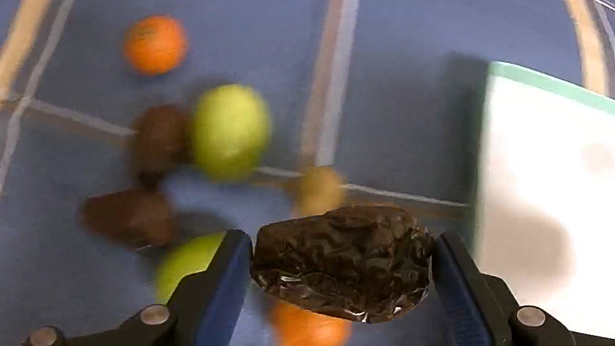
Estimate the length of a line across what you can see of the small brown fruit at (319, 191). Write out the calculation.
Real size ~ 2.4 cm
Edges: (297, 191), (345, 191)
Size in the image = 345 - 297 = 48 px
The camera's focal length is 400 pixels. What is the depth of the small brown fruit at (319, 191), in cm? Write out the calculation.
Distance from the camera = focal length * real size / size in the image = 400 * 2.4 / 48 = 20.0 cm
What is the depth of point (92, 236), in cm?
18.2
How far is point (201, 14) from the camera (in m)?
0.24
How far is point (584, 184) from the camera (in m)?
0.24
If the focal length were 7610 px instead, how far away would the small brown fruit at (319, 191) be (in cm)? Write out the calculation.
Distance from the camera = focal length * real size / size in the image = 7610 * 2.4 / 48 = 380.5 cm
